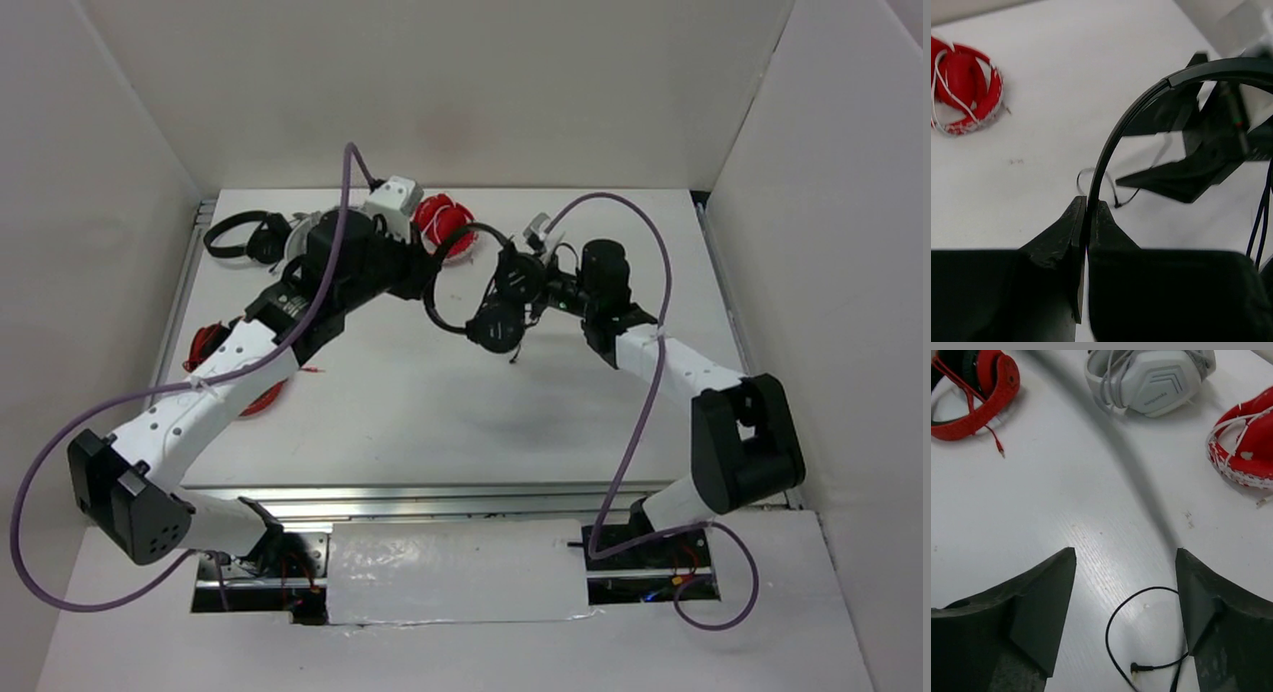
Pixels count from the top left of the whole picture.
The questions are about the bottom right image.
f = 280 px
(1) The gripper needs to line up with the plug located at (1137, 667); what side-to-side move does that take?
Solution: 0.009 meters to the right
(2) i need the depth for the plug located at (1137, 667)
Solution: 0.286 meters
